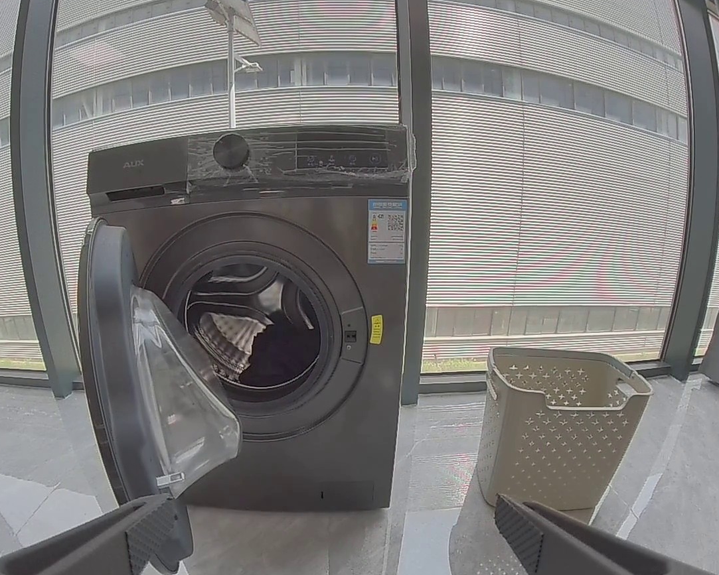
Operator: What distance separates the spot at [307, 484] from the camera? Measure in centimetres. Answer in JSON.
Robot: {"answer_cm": 68.9}
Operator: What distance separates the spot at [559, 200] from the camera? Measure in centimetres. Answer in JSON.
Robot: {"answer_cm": 122.7}
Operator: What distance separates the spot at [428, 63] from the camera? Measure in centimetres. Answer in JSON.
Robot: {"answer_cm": 99.3}
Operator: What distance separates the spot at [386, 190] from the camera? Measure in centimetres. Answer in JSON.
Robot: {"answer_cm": 57.1}
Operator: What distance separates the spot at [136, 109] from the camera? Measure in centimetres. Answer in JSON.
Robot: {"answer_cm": 107.3}
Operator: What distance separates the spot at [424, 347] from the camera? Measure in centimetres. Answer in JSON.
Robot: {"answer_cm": 132.4}
